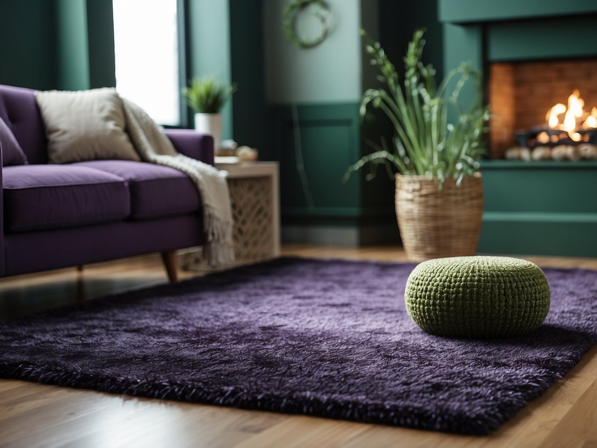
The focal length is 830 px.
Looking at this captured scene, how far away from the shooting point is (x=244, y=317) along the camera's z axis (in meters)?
2.63

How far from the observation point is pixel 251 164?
4210 mm

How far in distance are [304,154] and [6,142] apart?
2532mm

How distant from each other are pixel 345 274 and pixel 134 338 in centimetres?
147

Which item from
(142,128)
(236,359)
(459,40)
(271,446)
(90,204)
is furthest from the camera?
(459,40)

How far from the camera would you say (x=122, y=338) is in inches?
91.9

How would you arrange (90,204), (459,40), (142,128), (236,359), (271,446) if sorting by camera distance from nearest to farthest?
1. (271,446)
2. (236,359)
3. (90,204)
4. (142,128)
5. (459,40)

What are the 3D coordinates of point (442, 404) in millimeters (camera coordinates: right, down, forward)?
(283, 353, 1619)

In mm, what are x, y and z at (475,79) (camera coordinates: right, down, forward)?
(973, -797, 4558)

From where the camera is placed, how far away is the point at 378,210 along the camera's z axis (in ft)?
17.4

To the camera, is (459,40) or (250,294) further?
(459,40)

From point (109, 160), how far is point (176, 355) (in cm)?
154

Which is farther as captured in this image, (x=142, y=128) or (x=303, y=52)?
(x=303, y=52)

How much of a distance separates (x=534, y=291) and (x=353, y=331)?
1.71 feet

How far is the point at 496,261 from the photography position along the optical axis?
7.43 feet

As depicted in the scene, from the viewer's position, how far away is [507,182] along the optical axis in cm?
448

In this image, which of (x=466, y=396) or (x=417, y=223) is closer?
(x=466, y=396)

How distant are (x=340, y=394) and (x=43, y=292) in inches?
82.4

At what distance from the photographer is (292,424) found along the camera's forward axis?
161 centimetres

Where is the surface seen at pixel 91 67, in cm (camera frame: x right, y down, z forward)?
(-104, -79, 417)

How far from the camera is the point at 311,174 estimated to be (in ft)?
17.3

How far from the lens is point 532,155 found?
178 inches

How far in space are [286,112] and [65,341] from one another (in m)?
3.26
